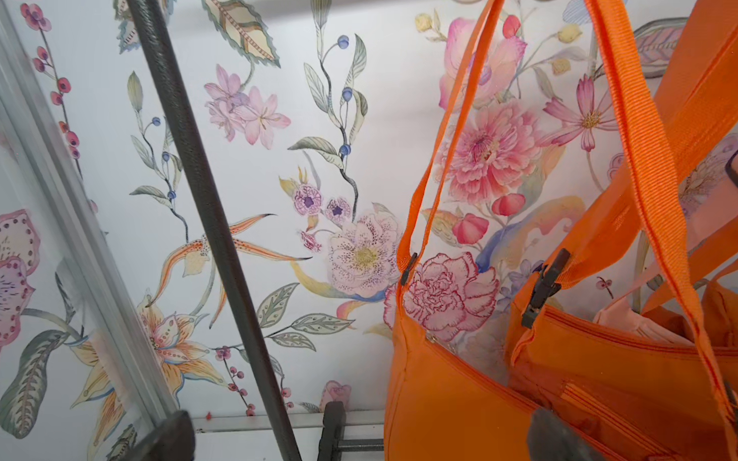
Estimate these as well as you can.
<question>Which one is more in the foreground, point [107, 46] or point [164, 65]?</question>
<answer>point [164, 65]</answer>
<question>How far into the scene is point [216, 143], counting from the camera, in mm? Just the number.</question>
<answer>391</answer>
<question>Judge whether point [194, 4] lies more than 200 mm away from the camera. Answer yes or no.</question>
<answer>Yes.</answer>
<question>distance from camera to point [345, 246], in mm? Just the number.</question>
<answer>434</answer>
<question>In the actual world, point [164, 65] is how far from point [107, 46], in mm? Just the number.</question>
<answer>241</answer>
